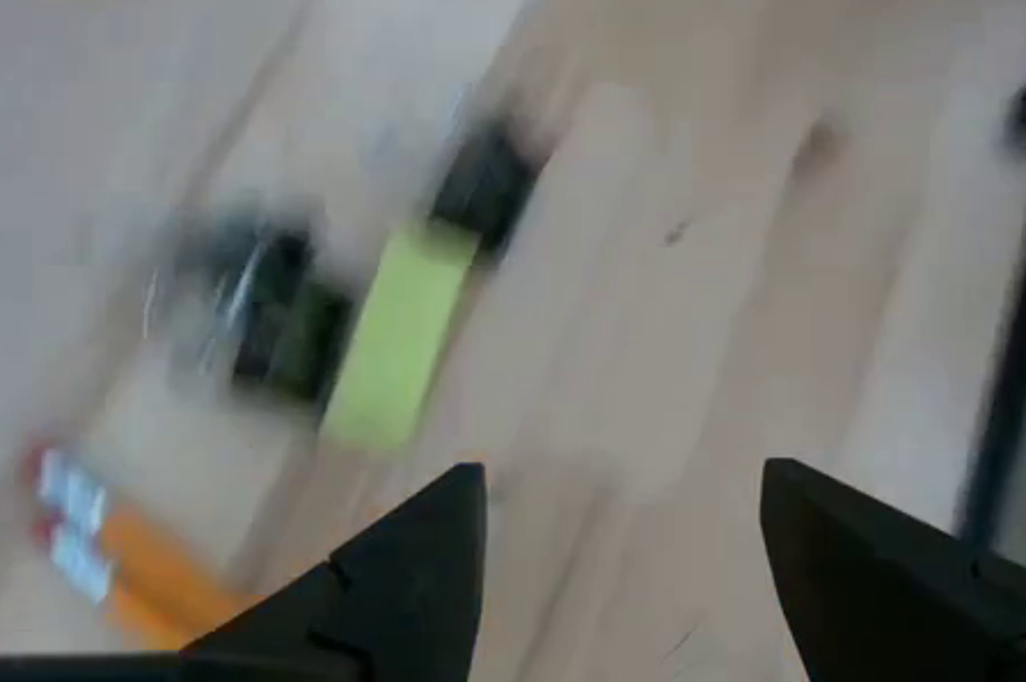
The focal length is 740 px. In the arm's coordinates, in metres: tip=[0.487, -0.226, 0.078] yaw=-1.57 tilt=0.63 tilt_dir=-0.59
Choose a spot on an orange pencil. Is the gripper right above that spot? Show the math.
Orange pencil: at (140, 545)
Going straight down, the gripper lands at: (479, 482)
Offset right in the image ≈ -0.071 m
Offset up in the image ≈ -0.013 m
Image right, in the arm's axes = (cos(yaw), sin(yaw)) = (cos(-1.57), sin(-1.57)) = (0.001, -1.000)
Image up, in the arm's axes = (-sin(yaw), cos(yaw)) = (1.000, 0.001)
Move = offset right × image right + offset up × image up = -0.071 × (0.001, -1.000) + (-0.013) × (1.000, 0.001) = (-0.013, 0.071) m
Goal = tip + move = (0.487, -0.226) + (-0.013, 0.071) = (0.474, -0.155) m
Distance to move = √((-0.013)² + 0.071²) = 0.072 m
Lined up (within 0.02 m)? 0.072 ≥ 0.02, so no
